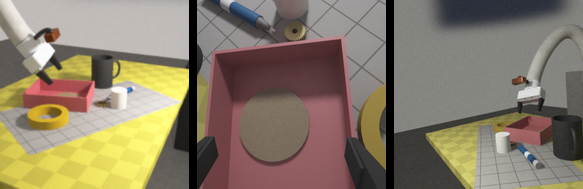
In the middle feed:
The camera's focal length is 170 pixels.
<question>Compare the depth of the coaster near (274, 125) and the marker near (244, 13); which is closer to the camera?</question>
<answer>Going with the coaster.</answer>
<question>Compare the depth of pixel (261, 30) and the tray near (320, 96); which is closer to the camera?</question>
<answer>Going with the tray near (320, 96).</answer>
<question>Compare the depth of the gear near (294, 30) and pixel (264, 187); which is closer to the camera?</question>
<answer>Going with pixel (264, 187).</answer>
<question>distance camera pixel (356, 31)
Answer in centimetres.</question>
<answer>Depth: 21.7 centimetres.</answer>
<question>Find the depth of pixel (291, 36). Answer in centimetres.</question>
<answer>I'd say 22.4 centimetres.</answer>
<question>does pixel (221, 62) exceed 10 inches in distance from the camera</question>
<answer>Nope.</answer>
